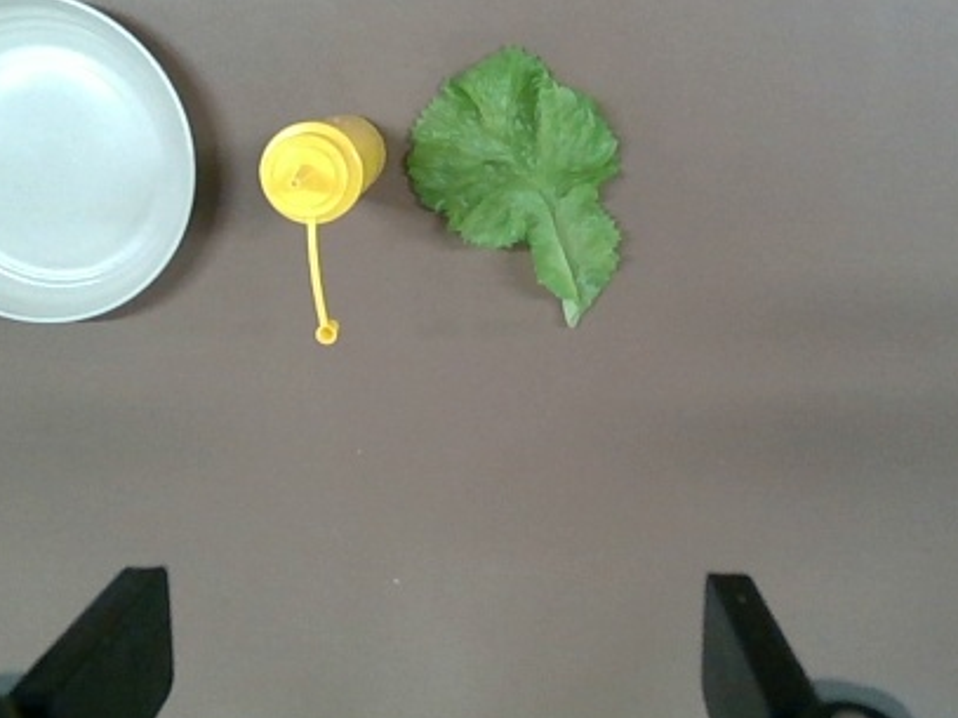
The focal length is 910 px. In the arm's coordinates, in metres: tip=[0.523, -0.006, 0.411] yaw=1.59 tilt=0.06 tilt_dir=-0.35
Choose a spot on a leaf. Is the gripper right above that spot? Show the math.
Leaf: at (511, 158)
Spot straight below the gripper: (493, 252)
Error right in the picture ≈ 0.011 m
Error up in the picture ≈ 0.055 m
Picture right, in the arm's axes = (cos(yaw), sin(yaw)) = (cos(1.59), sin(1.59)) = (-0.019, 1.000)
Picture up, in the arm's axes = (-sin(yaw), cos(yaw)) = (-1.000, -0.019)
Move = error right · picture right + error up · picture up = 0.011 · (-0.019, 1.000) + 0.055 · (-1.000, -0.019) = (-0.055, 0.010) m
Target = tip + move = (0.523, -0.006) + (-0.055, 0.010) = (0.468, 0.004) m
Length of the move = √((-0.055)² + 0.010²) = 0.056 m
Lined up (within 0.02 m)? 0.056 ≥ 0.02, so no
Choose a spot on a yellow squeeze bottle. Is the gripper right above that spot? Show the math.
Yellow squeeze bottle: at (318, 165)
Spot straight below the gripper: (493, 252)
Error right in the picture ≈ -0.076 m
Error up in the picture ≈ 0.060 m
Picture right, in the arm's axes = (cos(yaw), sin(yaw)) = (cos(1.59), sin(1.59)) = (-0.019, 1.000)
Picture up, in the arm's axes = (-sin(yaw), cos(yaw)) = (-1.000, -0.019)
Move = error right · picture right + error up · picture up = -0.076 · (-0.019, 1.000) + 0.060 · (-1.000, -0.019) = (-0.059, -0.077) m
Target = tip + move = (0.523, -0.006) + (-0.059, -0.077) = (0.464, -0.083) m
Length of the move = √((-0.059)² + (-0.077)²) = 0.097 m
Lined up (within 0.02 m)? 0.097 ≥ 0.02, so no
